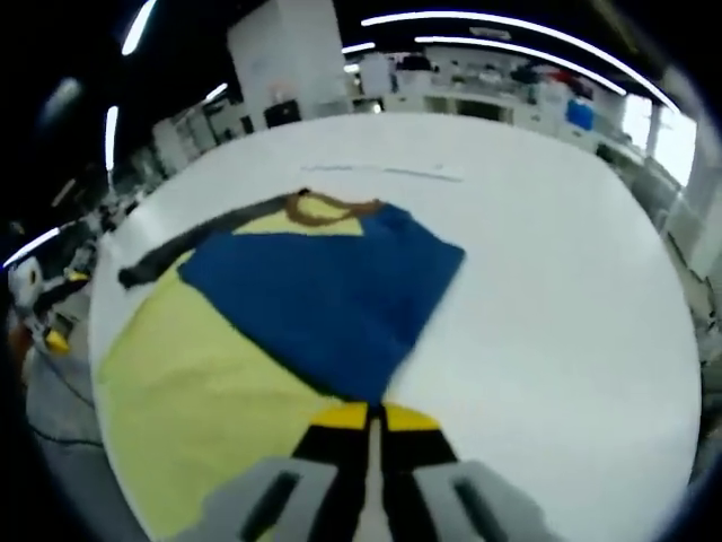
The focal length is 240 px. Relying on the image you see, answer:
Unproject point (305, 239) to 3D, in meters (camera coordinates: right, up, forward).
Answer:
(-0.067, 0.054, 0.231)

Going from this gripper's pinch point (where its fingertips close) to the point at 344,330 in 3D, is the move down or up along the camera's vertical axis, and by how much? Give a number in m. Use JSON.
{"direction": "up", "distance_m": 0.030}

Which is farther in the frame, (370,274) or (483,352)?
(370,274)

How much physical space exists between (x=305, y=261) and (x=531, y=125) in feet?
7.221

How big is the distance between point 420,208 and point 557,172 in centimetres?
34.3

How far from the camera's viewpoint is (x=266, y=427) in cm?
11.6

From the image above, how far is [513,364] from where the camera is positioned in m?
0.130

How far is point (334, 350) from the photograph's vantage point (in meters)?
0.145

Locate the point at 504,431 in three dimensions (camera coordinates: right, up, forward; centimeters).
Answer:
(7.8, -8.1, 10.5)

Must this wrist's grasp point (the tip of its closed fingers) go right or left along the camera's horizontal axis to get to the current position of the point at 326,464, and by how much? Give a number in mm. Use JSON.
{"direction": "left", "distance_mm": 25}

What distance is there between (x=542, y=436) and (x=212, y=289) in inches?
11.99

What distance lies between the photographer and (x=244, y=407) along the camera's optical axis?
126mm

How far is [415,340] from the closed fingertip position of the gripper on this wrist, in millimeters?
36

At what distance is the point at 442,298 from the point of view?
169mm

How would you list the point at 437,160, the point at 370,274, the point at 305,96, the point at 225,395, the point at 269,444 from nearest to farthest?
1. the point at 269,444
2. the point at 225,395
3. the point at 370,274
4. the point at 437,160
5. the point at 305,96

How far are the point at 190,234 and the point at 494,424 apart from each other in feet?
1.550

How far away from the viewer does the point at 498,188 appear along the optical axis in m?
0.269

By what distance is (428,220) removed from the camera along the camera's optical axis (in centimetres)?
23.3

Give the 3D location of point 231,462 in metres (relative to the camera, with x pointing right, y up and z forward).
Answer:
(-0.086, -0.105, 0.099)

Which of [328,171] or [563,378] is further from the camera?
[328,171]

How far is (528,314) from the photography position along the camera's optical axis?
0.150 metres

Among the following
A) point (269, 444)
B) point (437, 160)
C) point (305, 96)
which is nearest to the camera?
point (269, 444)

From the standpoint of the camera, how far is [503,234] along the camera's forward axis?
0.682ft

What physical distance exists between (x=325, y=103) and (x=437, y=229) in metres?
2.734

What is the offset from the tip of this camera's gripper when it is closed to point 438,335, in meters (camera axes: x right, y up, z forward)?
(0.034, 0.027, 0.025)

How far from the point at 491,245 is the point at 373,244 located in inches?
4.37
